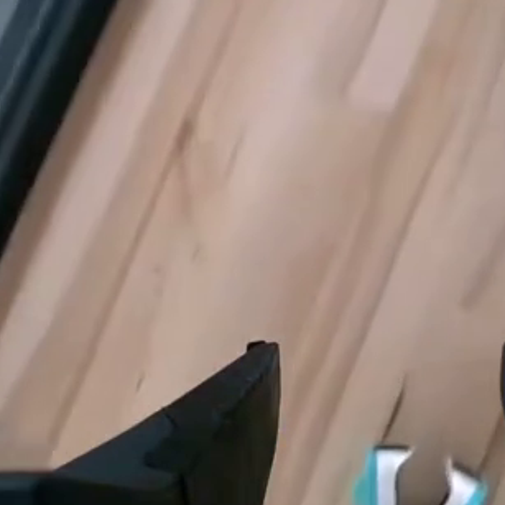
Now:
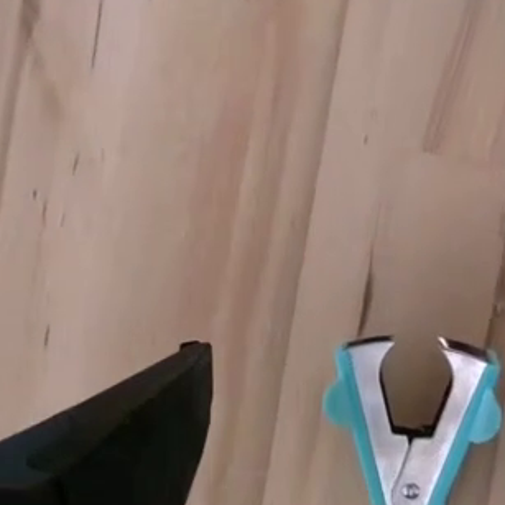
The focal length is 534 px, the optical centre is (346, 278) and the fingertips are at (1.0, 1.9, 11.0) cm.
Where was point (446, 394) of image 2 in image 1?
[444, 500]
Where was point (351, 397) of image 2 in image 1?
[371, 489]
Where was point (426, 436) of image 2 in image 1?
out of view
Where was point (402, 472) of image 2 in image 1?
out of view
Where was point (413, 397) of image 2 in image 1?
[418, 502]
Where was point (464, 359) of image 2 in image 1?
[462, 477]
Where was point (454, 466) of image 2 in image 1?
out of view
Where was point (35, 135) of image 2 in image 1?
[167, 226]
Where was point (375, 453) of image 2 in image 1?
out of view
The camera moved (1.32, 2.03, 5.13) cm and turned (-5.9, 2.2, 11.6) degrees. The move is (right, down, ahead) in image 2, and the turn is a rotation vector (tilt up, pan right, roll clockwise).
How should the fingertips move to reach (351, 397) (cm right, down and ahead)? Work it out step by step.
Match in image 1: (371, 489)
Lens distortion: small
Corrected for the turn = (371, 489) rotated by (5.9, -2.2, -11.6) degrees = (385, 421)
Disparity in x = 385 − 351 = 34 px
Pixels from centre = 385 − 346 = 39 px
Depth = (focal length × move right − pixels from centre × move ahead) / disparity = (534 × 1.32 − 39 × 5.13) / 34 = (704.88 − 200.07) / 34 = 504.81 / 34 = 14.8 cm
Right of the camera = (x − centre x) × depth / focal length = (351 − 346) × 14.8 / 534 = 0.1 cm
Down from the camera = (y − centre y) × depth / focal length = (397 − 278) × 14.8 / 534 = 3.3 cm
Offset = (right, down, depth) − fingertips = (0.1, 3.3, 14.8) − (1.0, 1.9, 11.0) = (-0.9, 1.4, 3.8) cm
If I closed now, would that point be between the fingertips? no
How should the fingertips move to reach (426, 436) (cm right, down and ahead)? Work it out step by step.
Match in image 1: out of view, so can't triangulate
Estimated depth ≈ 15.0 cm
Right of the camera = (x − centre x) × depth / focal length = (426 − 346) × 15.0 / 534 = 2.2 cm
Down from the camera = (y − centre y) × depth / focal length = (436 − 278) × 15.0 / 534 = 4.4 cm
Offset = (right, down, depth) − fingertips = (2.2, 4.4, 15.0) − (1.0, 1.9, 11.0) = (1.2, 2.5, 4.0) cm
If I closed now, would that point be between the fingertips? no
